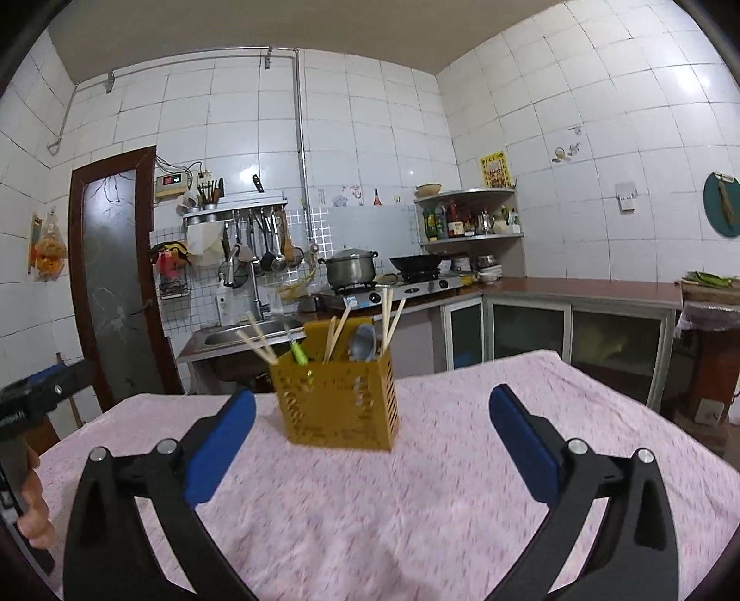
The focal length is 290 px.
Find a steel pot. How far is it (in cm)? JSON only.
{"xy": [353, 266], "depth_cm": 135.5}
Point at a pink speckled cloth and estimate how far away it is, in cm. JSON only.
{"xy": [428, 520], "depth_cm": 20.8}
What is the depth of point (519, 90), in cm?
139.7
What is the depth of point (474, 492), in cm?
23.2
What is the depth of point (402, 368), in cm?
138.4
